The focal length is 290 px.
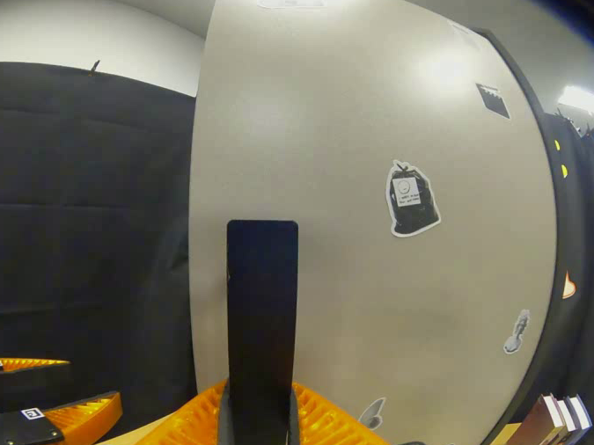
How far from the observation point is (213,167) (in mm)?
173

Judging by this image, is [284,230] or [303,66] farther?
[303,66]

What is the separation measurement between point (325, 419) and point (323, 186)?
140 millimetres

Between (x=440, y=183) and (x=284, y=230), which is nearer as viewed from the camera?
(x=284, y=230)

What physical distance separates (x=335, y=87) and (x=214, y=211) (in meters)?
0.131

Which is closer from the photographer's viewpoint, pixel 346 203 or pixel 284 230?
pixel 284 230

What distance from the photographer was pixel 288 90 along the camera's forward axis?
0.181 metres

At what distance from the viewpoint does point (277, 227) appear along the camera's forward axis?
120 millimetres

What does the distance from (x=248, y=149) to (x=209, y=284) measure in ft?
0.326

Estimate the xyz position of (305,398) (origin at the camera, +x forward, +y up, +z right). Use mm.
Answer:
(109, -93, 7)

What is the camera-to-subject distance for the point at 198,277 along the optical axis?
0.161 meters

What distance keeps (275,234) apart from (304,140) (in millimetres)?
87

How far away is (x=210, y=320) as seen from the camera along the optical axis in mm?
155

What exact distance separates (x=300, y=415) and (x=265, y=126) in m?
0.186

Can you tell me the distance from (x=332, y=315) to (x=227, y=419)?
0.309 feet

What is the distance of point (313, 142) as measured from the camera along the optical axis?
0.174 meters

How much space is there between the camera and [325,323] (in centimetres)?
16.1

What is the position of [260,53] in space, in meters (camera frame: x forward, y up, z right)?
(0.189, 0.157, -0.023)

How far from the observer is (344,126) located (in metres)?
0.175

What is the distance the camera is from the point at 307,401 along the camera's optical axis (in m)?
0.107

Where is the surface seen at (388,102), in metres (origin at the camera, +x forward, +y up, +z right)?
(0.183, 0.101, 0.069)
